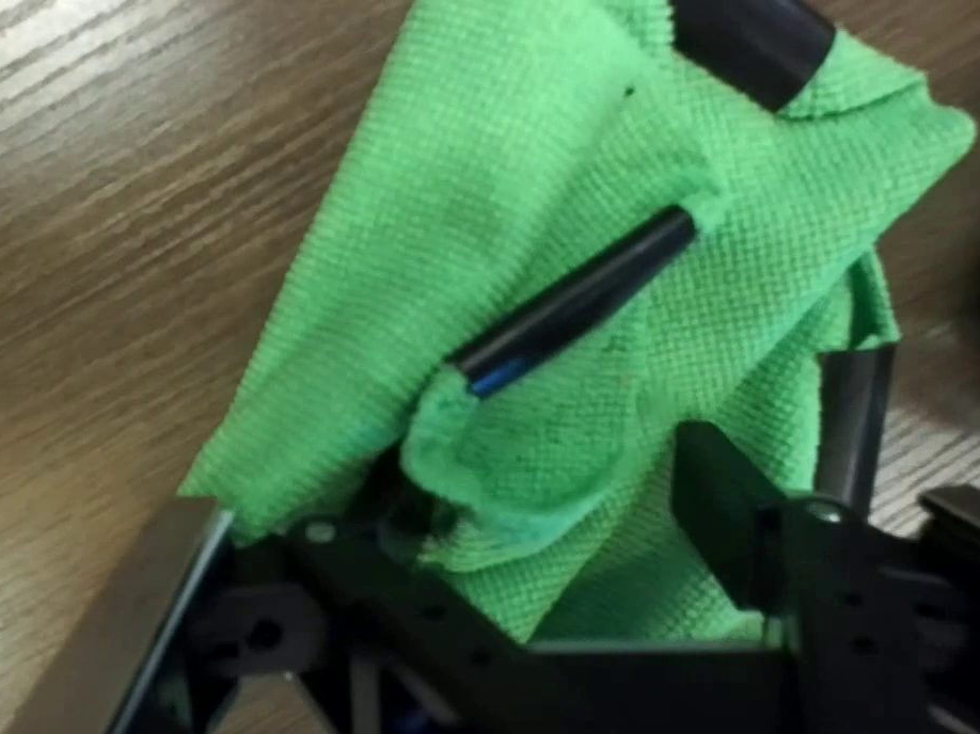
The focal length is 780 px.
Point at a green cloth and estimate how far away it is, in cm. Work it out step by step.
Location: (424, 214)
Edges: (330, 184), (819, 415)
Apparent span = √((819 − 330)² + (415 − 184)²) = 541 px
Actual span ≈ 10.4 cm
Distance = focal length × actual span / apparent span = 780 × 10.4 / 541 = 15.0 cm
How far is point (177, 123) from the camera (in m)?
0.144
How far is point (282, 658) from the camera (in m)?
0.116
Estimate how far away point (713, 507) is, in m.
0.140
